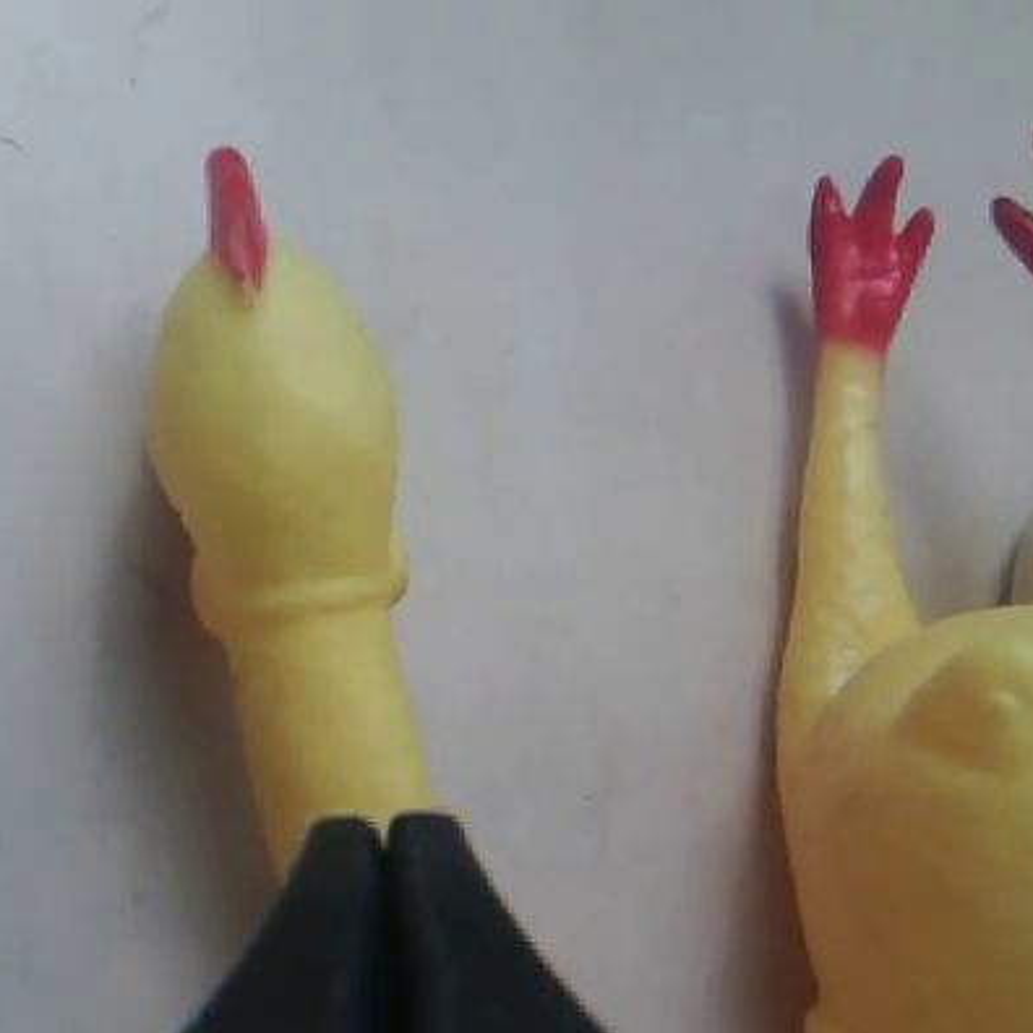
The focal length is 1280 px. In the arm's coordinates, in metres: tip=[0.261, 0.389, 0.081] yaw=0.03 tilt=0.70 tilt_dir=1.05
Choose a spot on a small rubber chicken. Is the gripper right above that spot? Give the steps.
Small rubber chicken: pixel (1000, 776)
Going straight down, the gripper lands at: (124, 886)
Offset right in the image ≈ 0.119 m
Offset up in the image ≈ 0.018 m
Image right, in the arm's axes = (cos(yaw), sin(yaw)) = (cos(0.03), sin(0.03)) = (1.000, 0.030)
Image up, in the arm's axes = (-sin(yaw), cos(yaw)) = (-0.030, 1.000)
Move = offset right × image right + offset up × image up = 0.119 × (1.000, 0.030) + 0.018 × (-0.030, 1.000) = (0.118, 0.022) m
Goal = tip + move = (0.261, 0.389) + (0.118, 0.022) = (0.379, 0.411) m
Length of the move = √(0.118² + 0.022²) = 0.120 m
Lined up (within 0.02 m)? 0.120 ≥ 0.02, so no
